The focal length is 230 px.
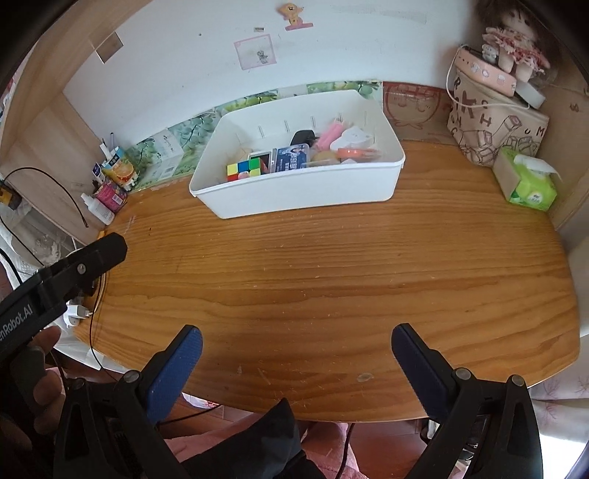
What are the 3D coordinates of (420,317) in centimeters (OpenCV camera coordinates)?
(14.8, 6.9, 24.2)

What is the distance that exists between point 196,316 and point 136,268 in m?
0.211

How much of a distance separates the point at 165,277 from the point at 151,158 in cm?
43.5

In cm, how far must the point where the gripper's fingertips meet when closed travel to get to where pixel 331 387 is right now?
15.4

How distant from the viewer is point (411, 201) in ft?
1.024

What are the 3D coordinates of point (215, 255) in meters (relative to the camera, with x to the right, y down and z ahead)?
(-0.131, -0.008, 0.345)

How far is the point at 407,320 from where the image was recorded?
0.244 m

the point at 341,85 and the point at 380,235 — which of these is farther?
the point at 341,85

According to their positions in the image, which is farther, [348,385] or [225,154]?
[225,154]

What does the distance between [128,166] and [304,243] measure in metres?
0.583

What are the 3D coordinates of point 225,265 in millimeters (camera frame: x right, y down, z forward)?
(-110, 8, 333)

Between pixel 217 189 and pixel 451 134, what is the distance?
0.488 meters

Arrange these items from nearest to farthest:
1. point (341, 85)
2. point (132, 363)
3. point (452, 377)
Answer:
point (452, 377) → point (132, 363) → point (341, 85)

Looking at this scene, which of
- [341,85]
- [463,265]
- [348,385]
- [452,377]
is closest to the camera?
[452,377]

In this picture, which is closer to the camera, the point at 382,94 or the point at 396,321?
the point at 396,321

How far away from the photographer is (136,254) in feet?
1.316

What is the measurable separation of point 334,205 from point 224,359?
272 mm

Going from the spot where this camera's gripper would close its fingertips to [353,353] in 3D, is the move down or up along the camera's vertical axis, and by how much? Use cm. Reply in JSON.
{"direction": "down", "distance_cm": 7.2}

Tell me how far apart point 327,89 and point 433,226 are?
1.095 feet

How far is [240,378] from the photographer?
256mm

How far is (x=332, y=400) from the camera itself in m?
0.224

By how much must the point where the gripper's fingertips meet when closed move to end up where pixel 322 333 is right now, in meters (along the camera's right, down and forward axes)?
(0.028, 0.050, 0.132)

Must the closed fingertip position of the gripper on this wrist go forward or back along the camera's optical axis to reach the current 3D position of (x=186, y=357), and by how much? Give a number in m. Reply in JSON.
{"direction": "back", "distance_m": 0.041}

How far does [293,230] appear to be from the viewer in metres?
0.333

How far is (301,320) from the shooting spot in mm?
274

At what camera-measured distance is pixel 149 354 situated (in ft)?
0.966

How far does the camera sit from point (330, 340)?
0.256 m
